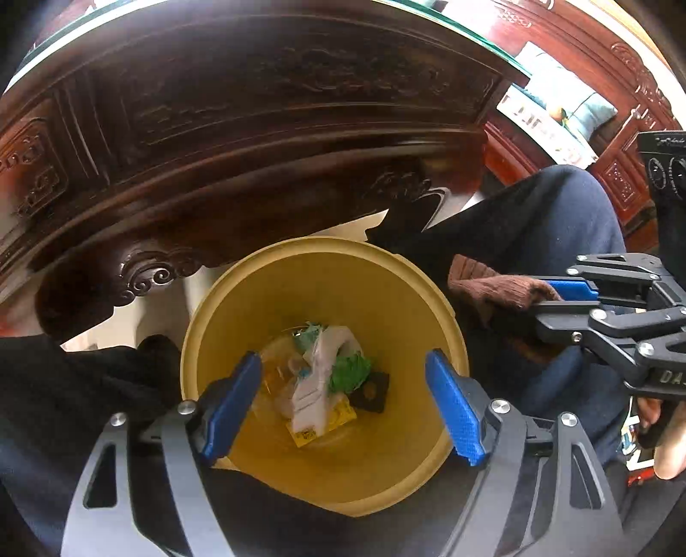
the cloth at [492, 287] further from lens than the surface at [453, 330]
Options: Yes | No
No
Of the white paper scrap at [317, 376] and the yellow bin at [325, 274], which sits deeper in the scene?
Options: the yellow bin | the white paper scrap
the white paper scrap
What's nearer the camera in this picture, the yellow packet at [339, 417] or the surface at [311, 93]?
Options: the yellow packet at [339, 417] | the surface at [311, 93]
the surface at [311, 93]
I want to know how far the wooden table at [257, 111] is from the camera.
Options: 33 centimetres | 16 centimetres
16 centimetres
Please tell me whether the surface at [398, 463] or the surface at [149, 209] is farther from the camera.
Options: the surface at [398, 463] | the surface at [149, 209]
the surface at [398, 463]
